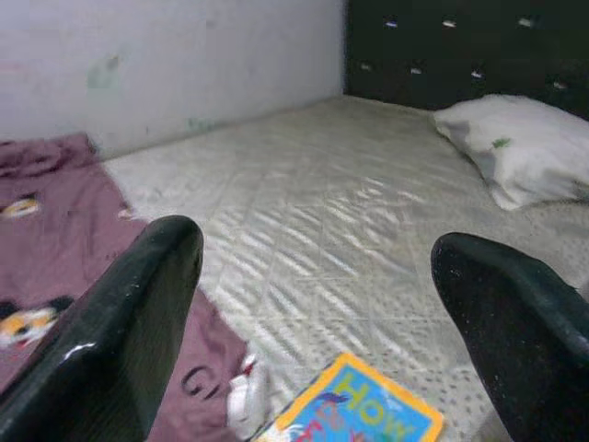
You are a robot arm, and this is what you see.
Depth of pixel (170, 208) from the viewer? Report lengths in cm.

97.4 centimeters

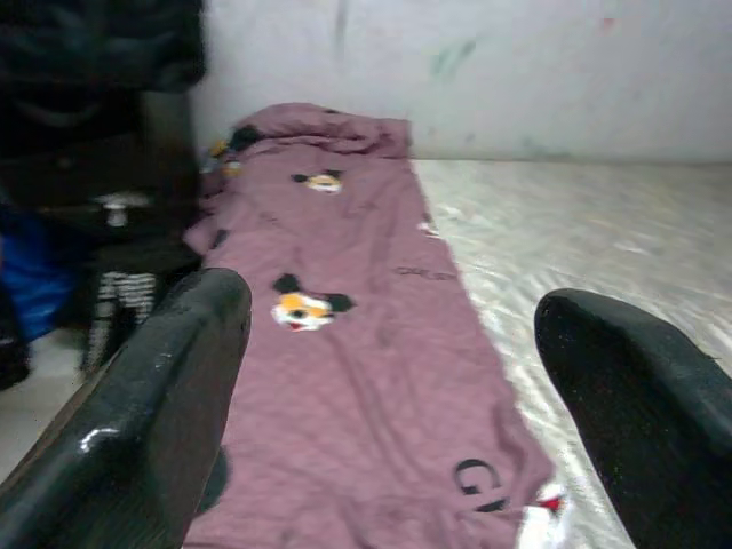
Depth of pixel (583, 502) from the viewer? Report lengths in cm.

47.3 centimeters

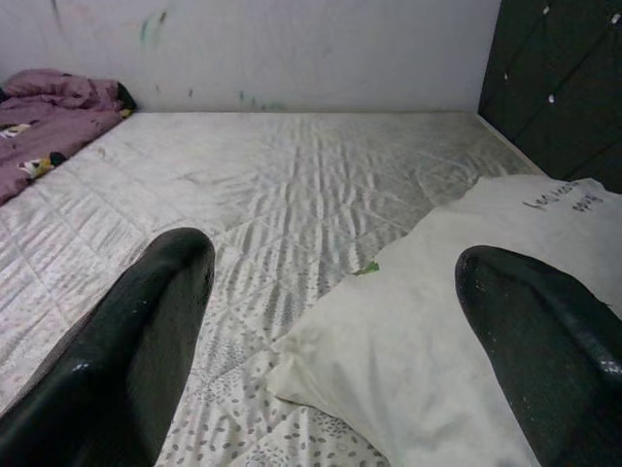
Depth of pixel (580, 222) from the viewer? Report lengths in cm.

51.1 centimeters

